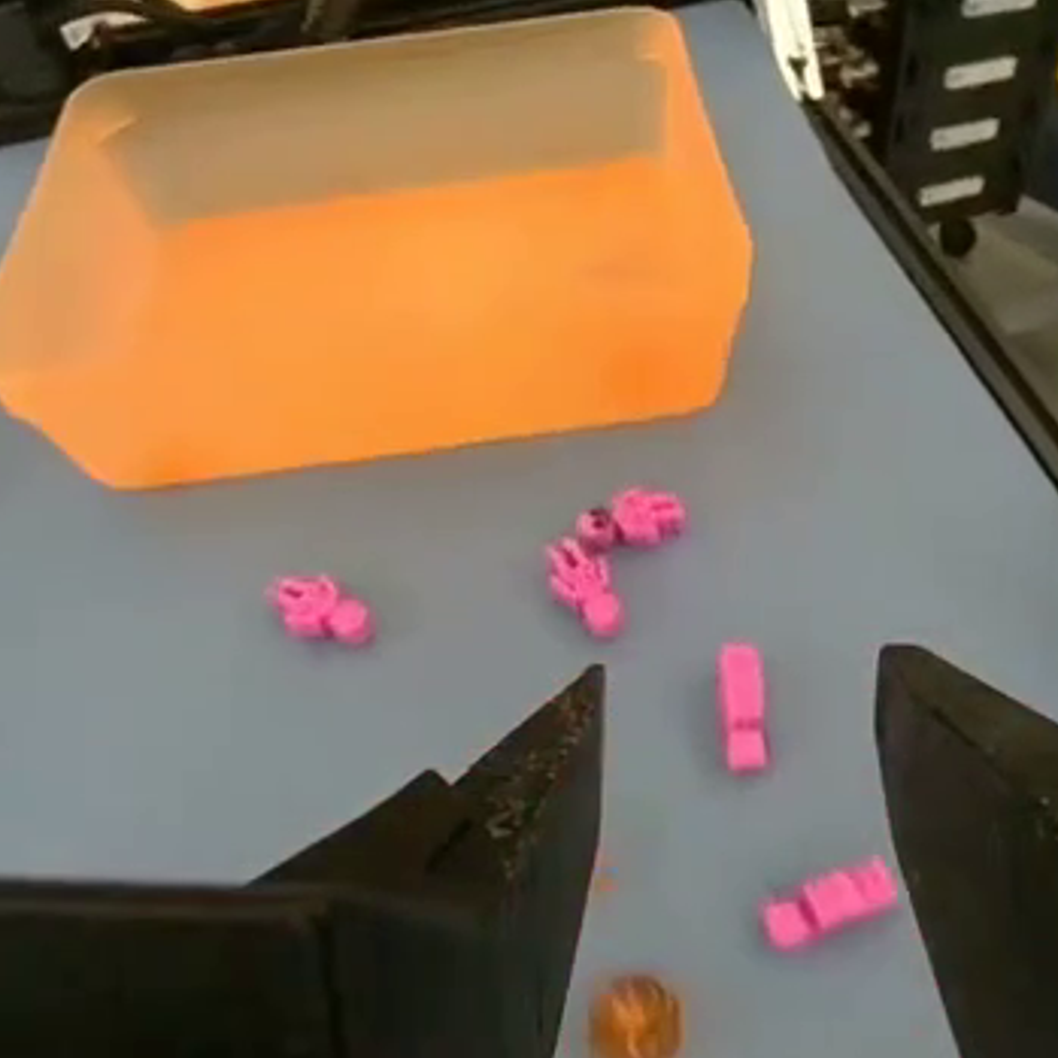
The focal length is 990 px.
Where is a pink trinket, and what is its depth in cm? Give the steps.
Pixel: (744, 707)
Endpoints: (740, 643), (745, 773)
Size in the image = sqrt((745 - 740)^2 + (773 - 643)^2) = 130 px
True size: about 3.7 cm
Depth = focal length * true size / size in the image = 990 * 3.7 / 130 = 28.2 cm
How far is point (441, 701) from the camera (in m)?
0.30
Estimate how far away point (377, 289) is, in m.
0.41
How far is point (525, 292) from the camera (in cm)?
40.9
